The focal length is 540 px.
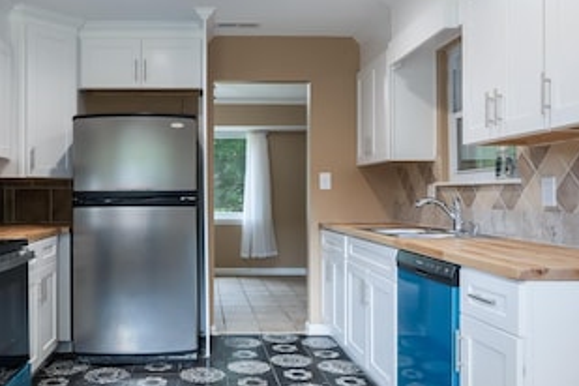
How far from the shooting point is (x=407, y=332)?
2519mm

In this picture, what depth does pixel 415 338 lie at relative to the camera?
7.99 feet

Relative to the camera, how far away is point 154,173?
333cm

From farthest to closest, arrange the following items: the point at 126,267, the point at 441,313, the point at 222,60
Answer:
the point at 222,60 > the point at 126,267 > the point at 441,313

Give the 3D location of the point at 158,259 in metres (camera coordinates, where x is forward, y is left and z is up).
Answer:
(3.33, 0.85, -0.43)

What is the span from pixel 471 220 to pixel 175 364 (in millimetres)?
1979

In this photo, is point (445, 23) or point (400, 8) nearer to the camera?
point (445, 23)

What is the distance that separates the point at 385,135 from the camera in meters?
3.64

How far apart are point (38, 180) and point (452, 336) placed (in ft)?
9.89

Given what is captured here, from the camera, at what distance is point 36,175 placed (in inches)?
135

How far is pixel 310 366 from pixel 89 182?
1.81 meters

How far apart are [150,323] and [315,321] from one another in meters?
1.38

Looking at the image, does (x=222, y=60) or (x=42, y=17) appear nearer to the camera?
(x=42, y=17)

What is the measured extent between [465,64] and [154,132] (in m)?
1.81

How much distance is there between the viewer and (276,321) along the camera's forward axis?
15.2 feet

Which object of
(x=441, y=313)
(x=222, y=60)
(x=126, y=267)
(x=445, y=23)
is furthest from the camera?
(x=222, y=60)

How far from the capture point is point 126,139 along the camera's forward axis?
10.8 ft

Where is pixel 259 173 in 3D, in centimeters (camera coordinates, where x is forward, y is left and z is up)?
(733, 45, 26)

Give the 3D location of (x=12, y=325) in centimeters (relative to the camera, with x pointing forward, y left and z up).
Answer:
(234, 131, -62)

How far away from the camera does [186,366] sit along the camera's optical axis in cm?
330

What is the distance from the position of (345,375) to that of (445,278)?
1380mm

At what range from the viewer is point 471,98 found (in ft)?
8.38

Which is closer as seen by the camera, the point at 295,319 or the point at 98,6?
the point at 98,6
